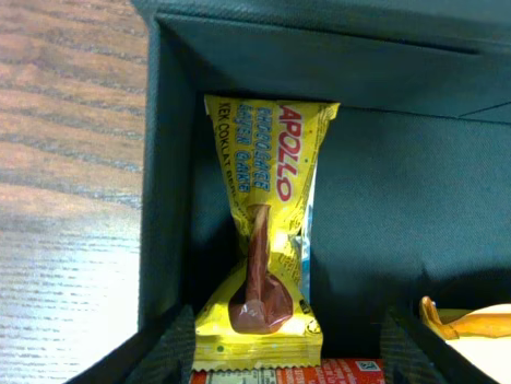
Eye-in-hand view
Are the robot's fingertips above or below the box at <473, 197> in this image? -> Below
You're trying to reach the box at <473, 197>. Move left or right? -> Right
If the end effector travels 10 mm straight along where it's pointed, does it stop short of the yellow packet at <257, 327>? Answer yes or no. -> Yes
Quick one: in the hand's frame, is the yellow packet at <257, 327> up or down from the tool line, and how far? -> Down: 2.3 cm
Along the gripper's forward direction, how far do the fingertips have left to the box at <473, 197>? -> Approx. 8.2 cm
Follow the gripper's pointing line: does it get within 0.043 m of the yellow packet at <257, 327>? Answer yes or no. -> Yes
